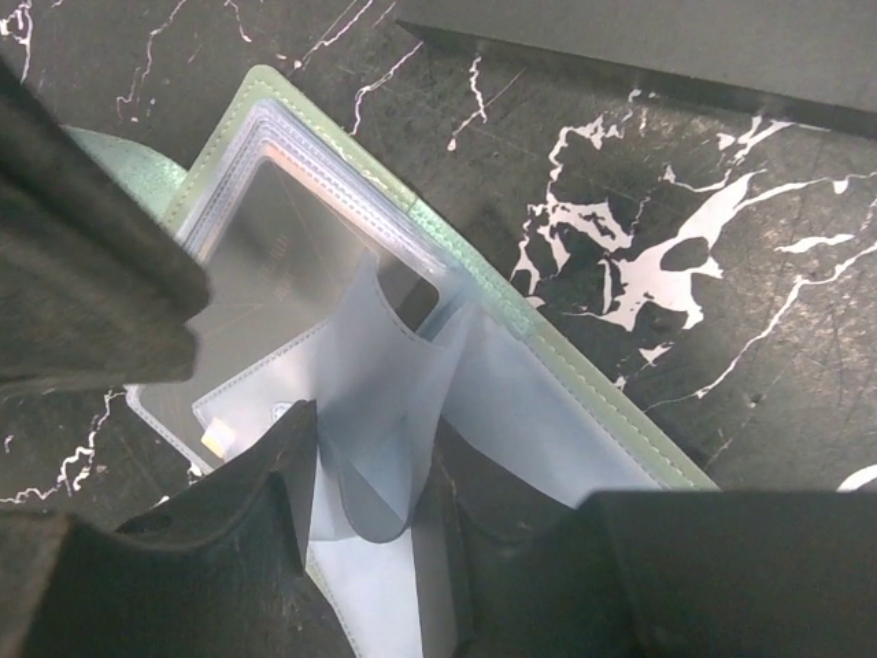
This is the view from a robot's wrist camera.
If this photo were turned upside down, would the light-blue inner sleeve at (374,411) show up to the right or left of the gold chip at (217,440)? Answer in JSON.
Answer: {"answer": "left"}
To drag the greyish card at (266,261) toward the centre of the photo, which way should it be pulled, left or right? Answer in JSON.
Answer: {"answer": "right"}
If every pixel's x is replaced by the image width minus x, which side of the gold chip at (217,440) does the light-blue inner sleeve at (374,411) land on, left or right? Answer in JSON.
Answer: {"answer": "left"}
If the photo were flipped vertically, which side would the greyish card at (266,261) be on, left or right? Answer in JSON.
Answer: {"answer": "left"}
